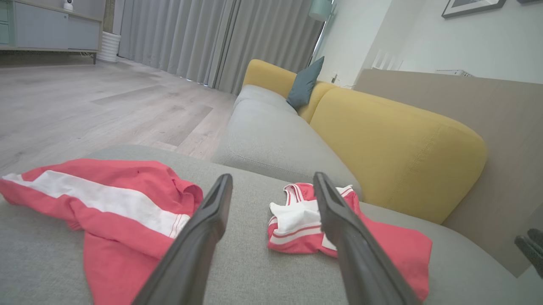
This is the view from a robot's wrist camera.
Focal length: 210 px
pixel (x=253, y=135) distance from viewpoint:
0.811 meters.
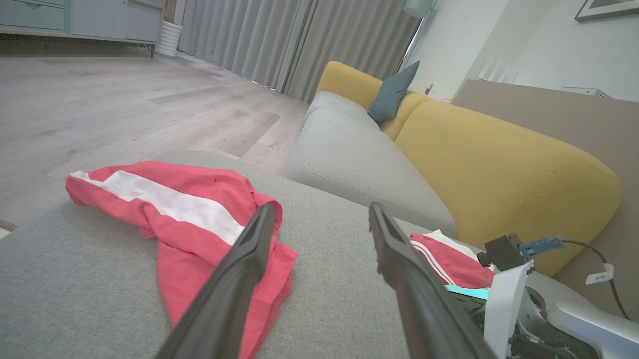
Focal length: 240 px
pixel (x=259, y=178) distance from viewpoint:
0.463 meters.
